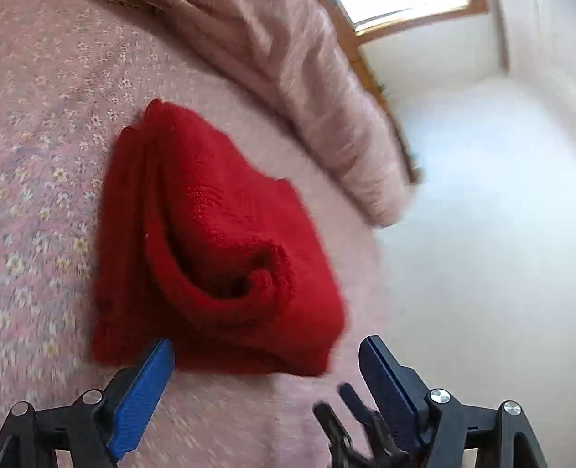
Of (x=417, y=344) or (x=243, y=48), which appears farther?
(x=417, y=344)

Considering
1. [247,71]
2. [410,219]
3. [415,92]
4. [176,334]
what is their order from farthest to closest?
[415,92] → [410,219] → [247,71] → [176,334]

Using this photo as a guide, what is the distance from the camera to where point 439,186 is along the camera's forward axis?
2.035 meters

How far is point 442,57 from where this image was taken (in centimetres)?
211.7

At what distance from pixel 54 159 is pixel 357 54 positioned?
8.003 ft

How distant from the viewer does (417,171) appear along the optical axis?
7.012 feet

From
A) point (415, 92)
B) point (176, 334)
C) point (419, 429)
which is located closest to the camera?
point (419, 429)

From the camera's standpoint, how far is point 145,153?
0.190 m

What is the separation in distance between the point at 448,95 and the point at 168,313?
3145 mm

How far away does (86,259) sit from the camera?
14.8 centimetres

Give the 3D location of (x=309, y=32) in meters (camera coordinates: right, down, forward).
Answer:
(0.040, -0.313, 0.349)

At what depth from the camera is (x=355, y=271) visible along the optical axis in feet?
2.258

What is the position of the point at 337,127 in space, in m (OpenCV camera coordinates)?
(0.102, -0.217, 0.536)

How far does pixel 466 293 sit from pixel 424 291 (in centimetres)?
31.4

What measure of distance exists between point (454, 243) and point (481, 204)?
41.3 cm

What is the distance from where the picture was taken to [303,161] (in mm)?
577

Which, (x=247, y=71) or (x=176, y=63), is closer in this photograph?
(x=176, y=63)

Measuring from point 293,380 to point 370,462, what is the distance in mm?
148

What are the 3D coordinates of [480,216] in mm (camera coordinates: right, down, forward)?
(1465, -174, 1766)

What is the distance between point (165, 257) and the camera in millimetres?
157

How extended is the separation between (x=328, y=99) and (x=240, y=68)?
171mm

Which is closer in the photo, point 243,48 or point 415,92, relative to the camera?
point 243,48

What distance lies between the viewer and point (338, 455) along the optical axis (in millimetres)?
199
